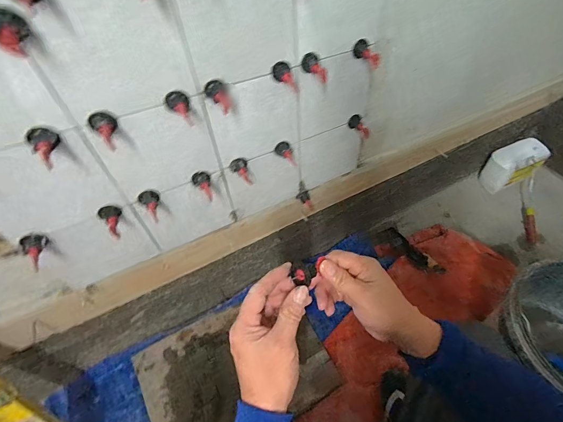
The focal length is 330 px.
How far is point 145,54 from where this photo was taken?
401 mm

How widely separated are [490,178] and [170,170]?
1.16m

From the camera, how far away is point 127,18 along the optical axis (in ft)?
1.20

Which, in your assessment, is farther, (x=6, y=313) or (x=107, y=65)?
(x=6, y=313)

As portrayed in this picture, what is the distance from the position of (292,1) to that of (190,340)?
0.83 m

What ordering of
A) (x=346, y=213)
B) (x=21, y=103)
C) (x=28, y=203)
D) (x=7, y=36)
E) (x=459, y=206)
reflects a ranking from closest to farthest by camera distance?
(x=7, y=36), (x=21, y=103), (x=28, y=203), (x=346, y=213), (x=459, y=206)

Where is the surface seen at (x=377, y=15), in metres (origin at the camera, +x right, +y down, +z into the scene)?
(0.153, -0.309, 0.492)

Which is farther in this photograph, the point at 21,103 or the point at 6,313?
the point at 6,313

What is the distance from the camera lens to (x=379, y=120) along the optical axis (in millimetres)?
712

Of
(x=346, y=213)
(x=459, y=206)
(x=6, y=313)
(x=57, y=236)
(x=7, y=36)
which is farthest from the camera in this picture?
(x=459, y=206)

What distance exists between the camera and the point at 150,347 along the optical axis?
3.059 feet

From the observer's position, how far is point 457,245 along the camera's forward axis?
99.0 cm

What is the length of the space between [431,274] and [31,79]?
977 millimetres

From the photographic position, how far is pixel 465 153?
3.713 feet

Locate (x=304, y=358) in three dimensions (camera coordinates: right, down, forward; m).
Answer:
(0.064, 0.377, 0.867)

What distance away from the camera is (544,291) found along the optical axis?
79.2 cm

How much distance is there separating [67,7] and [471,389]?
654 mm

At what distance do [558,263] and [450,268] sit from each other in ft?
0.92

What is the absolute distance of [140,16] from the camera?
369 mm

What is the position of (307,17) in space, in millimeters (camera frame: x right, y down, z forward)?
(38, -273, 451)

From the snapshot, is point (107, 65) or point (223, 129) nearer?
point (107, 65)

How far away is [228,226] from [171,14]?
41.0 centimetres

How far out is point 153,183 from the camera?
1.787 feet
